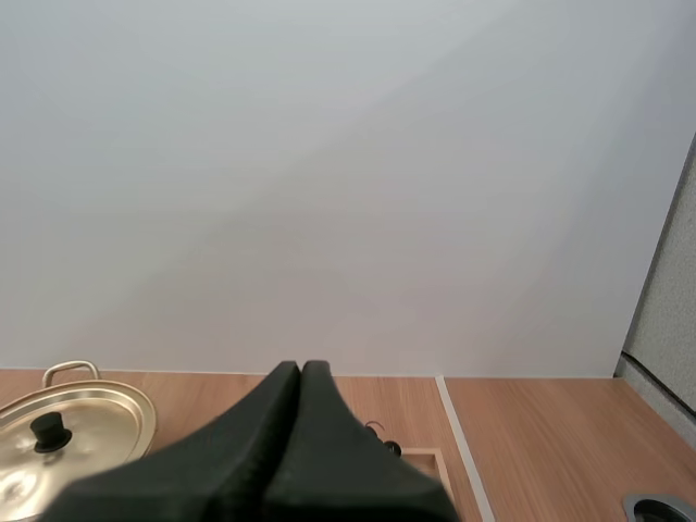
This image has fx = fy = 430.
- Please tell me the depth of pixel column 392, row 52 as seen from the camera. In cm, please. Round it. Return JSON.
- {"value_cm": 43}
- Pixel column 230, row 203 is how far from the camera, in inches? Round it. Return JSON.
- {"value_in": 19}
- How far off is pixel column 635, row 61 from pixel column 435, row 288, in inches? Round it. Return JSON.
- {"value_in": 13}
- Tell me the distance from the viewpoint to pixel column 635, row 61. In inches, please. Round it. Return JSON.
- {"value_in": 18}
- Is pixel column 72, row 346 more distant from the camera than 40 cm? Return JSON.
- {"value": true}
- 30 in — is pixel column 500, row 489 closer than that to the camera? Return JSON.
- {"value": true}
